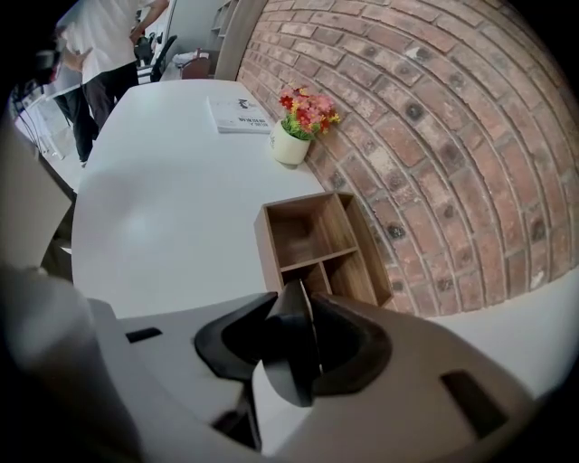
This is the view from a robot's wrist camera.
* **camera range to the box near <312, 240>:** 266 millimeters
